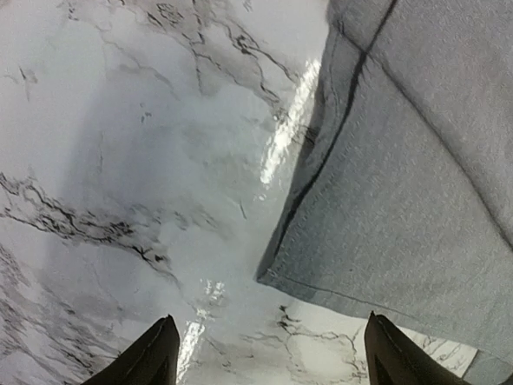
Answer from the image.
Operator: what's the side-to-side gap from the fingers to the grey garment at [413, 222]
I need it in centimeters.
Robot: Right by 7.8 cm
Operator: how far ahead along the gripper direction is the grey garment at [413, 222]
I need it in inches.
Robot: 2.5 in
